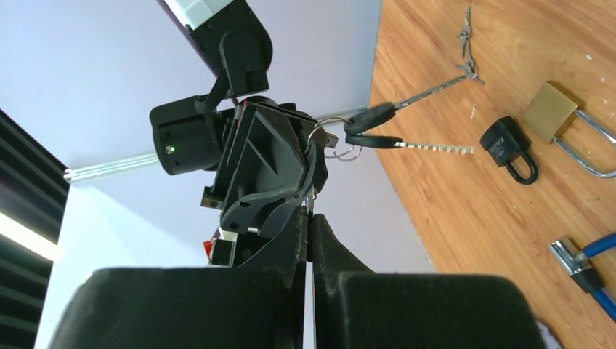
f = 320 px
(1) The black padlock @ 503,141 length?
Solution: 3.4 in.
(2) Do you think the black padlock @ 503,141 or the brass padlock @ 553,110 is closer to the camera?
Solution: The brass padlock.
